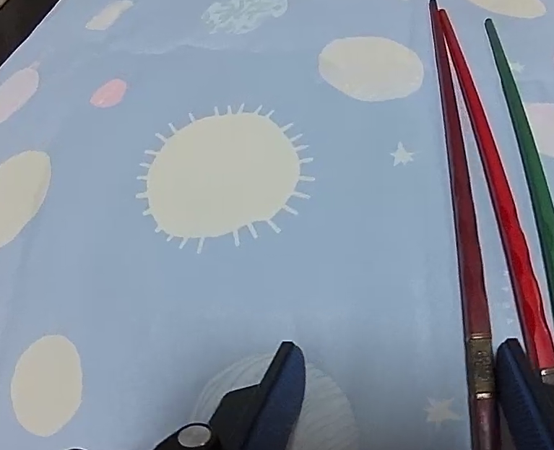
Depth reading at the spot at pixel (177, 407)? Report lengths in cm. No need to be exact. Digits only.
12
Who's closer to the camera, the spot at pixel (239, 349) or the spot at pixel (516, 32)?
spot at pixel (239, 349)
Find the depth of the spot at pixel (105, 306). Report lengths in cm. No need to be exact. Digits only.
15
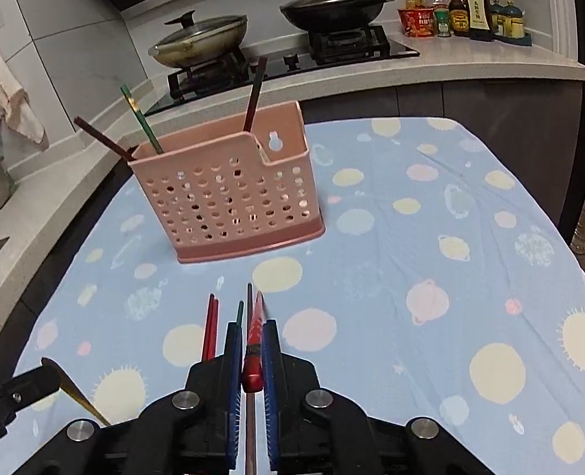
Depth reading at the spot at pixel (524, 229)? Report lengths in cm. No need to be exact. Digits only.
33
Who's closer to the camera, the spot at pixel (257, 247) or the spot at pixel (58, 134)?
spot at pixel (257, 247)
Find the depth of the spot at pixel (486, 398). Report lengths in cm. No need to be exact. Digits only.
21
